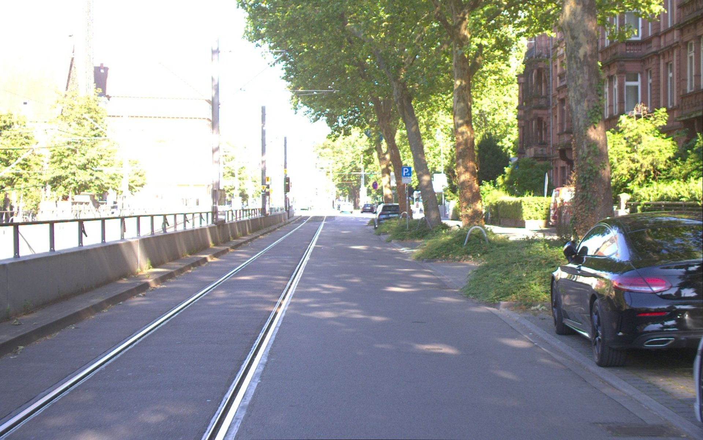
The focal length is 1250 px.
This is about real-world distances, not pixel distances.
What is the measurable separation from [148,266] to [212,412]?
613 inches

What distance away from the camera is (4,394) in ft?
32.7

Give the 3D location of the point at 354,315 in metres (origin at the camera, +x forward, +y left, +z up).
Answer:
(16.98, -0.07, -1.34)

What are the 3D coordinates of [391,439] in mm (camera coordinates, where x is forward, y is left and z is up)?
(8310, -282, -1468)

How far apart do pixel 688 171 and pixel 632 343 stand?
31.1m

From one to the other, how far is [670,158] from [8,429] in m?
36.2

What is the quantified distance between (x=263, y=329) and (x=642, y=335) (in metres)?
5.62

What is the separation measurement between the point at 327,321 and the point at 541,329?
275cm

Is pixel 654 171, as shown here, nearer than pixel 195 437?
No

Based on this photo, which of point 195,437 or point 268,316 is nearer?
point 195,437

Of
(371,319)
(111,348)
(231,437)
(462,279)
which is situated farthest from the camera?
(462,279)

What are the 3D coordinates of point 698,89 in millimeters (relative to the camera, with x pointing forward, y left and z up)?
(51631, -14364, 5134)

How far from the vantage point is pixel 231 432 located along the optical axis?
8374mm

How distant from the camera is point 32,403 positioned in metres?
9.65

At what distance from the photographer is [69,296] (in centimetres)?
1727

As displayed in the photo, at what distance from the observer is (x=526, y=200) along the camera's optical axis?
65662 millimetres

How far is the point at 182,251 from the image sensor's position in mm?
29514

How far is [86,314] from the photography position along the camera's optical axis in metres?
15.8

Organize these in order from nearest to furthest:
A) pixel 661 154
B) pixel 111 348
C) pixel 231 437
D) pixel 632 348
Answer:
pixel 231 437, pixel 632 348, pixel 111 348, pixel 661 154

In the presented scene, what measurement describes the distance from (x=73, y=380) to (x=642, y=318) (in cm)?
495

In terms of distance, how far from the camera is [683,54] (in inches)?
2302

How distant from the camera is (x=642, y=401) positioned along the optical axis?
10.1m

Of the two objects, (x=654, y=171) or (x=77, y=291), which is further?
(x=654, y=171)
